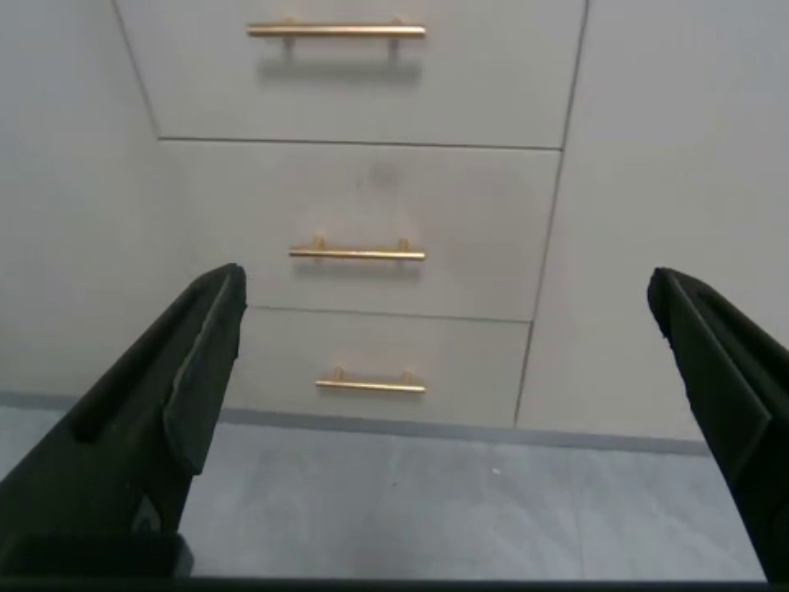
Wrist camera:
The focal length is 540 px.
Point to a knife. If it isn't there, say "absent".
absent

